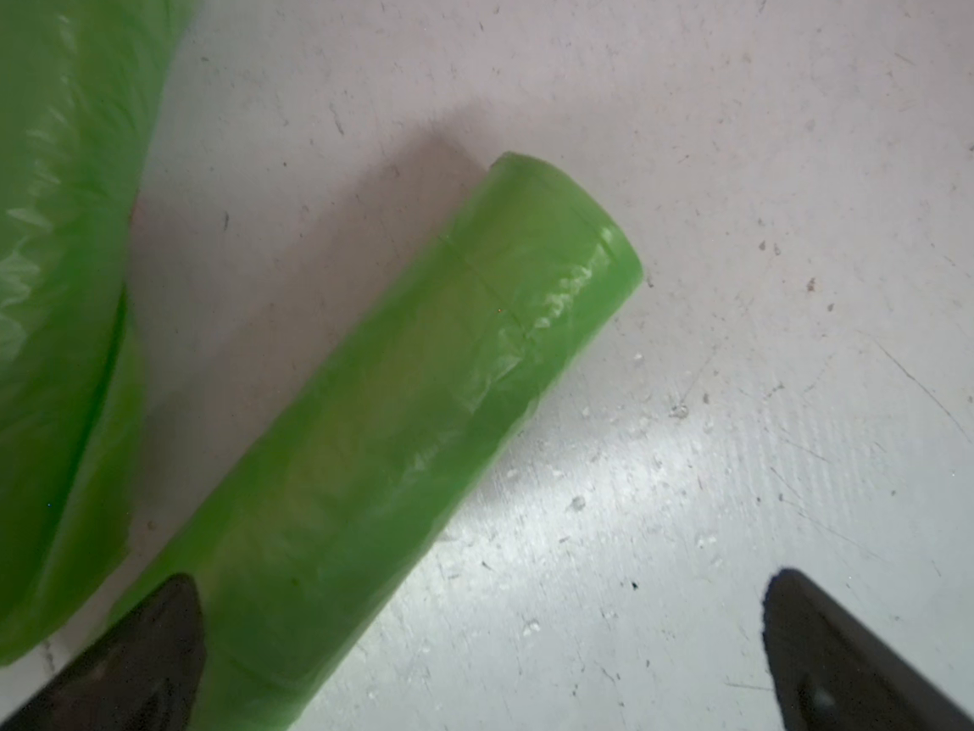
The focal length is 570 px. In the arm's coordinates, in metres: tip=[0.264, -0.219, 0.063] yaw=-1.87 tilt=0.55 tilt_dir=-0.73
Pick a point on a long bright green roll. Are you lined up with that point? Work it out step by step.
Long bright green roll: at (324, 516)
Where the gripper would land: (427, 504)
Offset right in the image ≈ -0.025 m
Offset up in the image ≈ 0.012 m, after correcting for the viewing angle (in raw pixels, the point is below the landing spot)
Image right, in the arm's axes = (cos(yaw), sin(yaw)) = (cos(-1.87), sin(-1.87)) = (-0.295, -0.956)
Image up, in the arm's axes = (-sin(yaw), cos(yaw)) = (0.956, -0.295)
Move = offset right × image right + offset up × image up = -0.025 × (-0.295, -0.956) + 0.012 × (0.956, -0.295) = (0.019, 0.020) m
New position = tip + move = (0.264, -0.219) + (0.019, 0.020) = (0.283, -0.199) m
Length of the move = √(0.019² + 0.020²) = 0.028 m
Lined up (within 0.02 m)? 0.028 ≥ 0.02, so no
